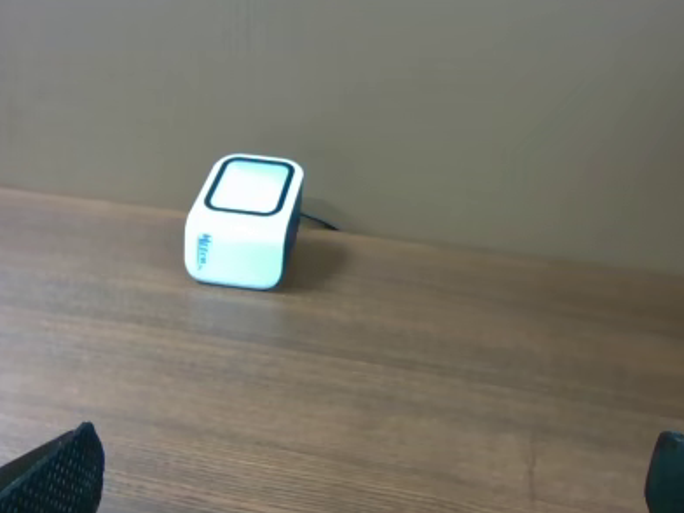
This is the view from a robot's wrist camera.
Looking through the camera, the spot at pixel column 267, row 117 is about 61 cm away.
Judging by eye, the spot at pixel column 454, row 95 is 56 cm from the camera.
The spot at pixel column 269, row 266 appears at a camera distance of 50 cm.
Comparing the spot at pixel column 398, row 430 with the spot at pixel column 56, row 213, the nearer to the camera is the spot at pixel column 398, row 430.
